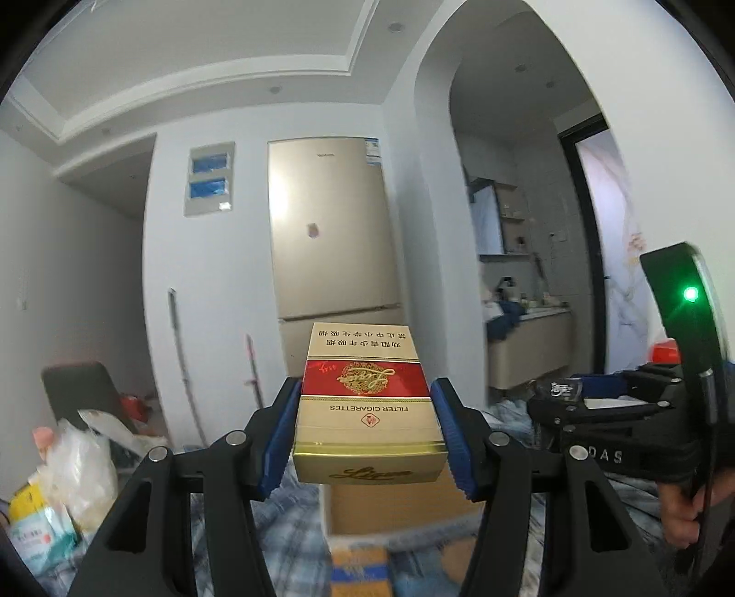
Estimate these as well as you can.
From the viewpoint of this photo, pixel (316, 341) is 14 cm away.
From the viewpoint of this photo, pixel (534, 485) is 6 cm away.
From the viewpoint of this photo, the gold-and-red rectangular cigarette carton seen at (366, 403) is 11 cm away.
From the viewpoint of this photo, the blue-and-white striped bed cover seen at (284, 518) is 29 cm away.
From the viewpoint of this photo, the open brown cardboard box seen at (395, 509) is 31 cm away.
From the viewpoint of this photo, pixel (280, 129) is 157 cm away.
